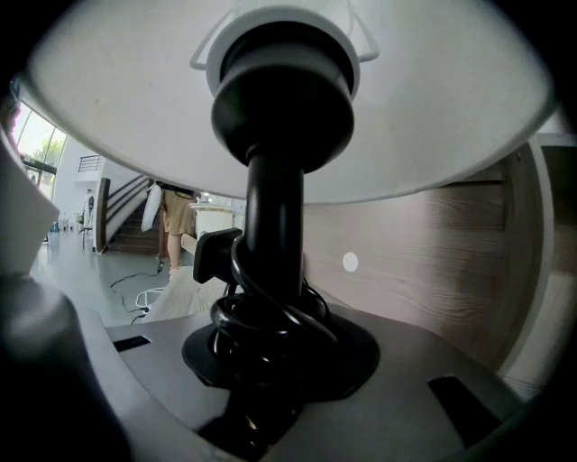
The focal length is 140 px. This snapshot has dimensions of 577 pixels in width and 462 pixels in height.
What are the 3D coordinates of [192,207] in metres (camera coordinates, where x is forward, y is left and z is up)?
(0.908, 0.733, 0.176)

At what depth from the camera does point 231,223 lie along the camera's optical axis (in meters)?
1.121

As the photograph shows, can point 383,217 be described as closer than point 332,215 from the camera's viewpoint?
Yes

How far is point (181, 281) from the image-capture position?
35.9 cm

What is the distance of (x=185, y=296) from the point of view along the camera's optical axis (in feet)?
0.930

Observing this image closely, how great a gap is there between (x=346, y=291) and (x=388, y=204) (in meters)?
0.234

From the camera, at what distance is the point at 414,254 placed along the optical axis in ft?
0.633

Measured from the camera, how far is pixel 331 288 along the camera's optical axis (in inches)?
14.66

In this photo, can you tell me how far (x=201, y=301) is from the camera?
277mm

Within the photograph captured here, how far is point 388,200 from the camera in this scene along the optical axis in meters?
0.241

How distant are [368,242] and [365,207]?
8.0 centimetres

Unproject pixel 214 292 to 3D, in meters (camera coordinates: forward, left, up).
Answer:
(0.329, 0.205, -0.173)

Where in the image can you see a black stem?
(276,235)

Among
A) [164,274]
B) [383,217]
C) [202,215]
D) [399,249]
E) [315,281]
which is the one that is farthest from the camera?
[164,274]

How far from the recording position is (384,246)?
9.76 inches

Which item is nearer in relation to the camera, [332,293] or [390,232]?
[390,232]

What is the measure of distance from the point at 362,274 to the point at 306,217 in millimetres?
282
